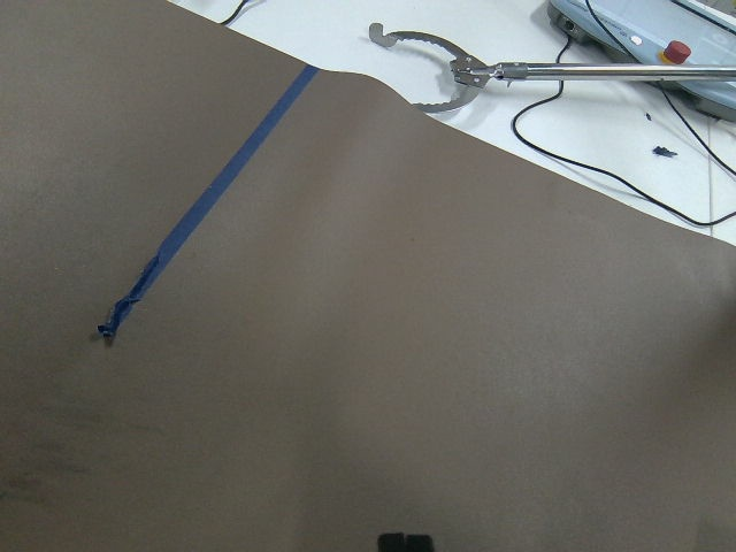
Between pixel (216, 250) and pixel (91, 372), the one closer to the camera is pixel (91, 372).
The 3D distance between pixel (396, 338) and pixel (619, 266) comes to 17.2 centimetres.
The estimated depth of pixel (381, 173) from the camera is 35.9 centimetres.
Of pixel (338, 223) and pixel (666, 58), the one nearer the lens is pixel (338, 223).
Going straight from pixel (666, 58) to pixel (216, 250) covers 63.0 centimetres.
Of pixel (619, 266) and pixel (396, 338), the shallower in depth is pixel (396, 338).
